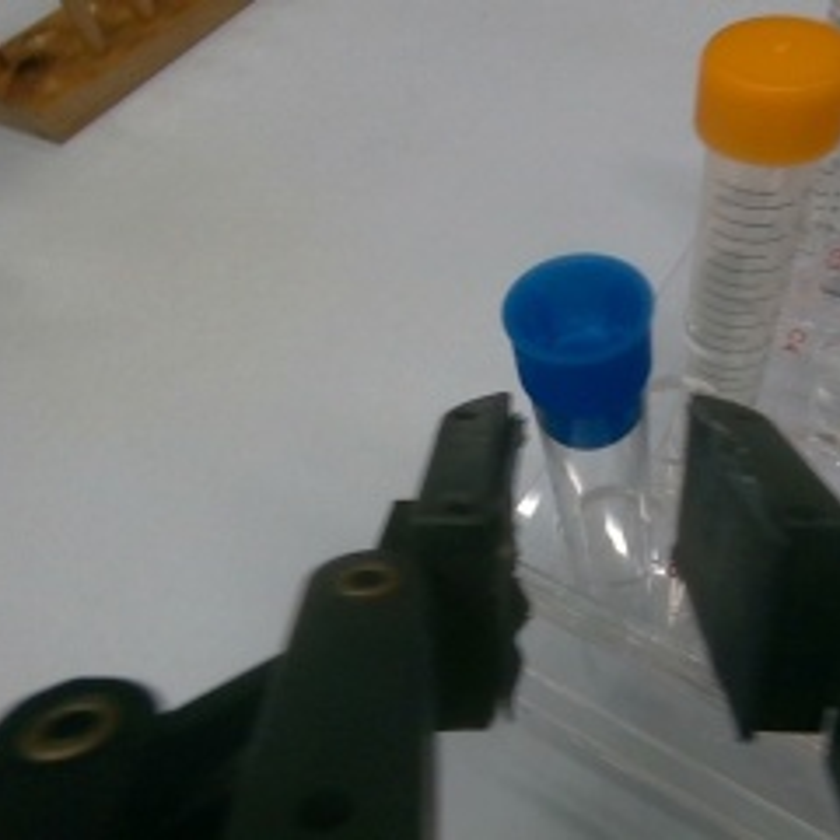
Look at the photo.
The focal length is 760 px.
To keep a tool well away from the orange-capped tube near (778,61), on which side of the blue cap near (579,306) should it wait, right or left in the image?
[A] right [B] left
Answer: B
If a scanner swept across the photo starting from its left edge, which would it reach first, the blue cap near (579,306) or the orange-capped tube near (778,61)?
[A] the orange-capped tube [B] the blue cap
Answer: B
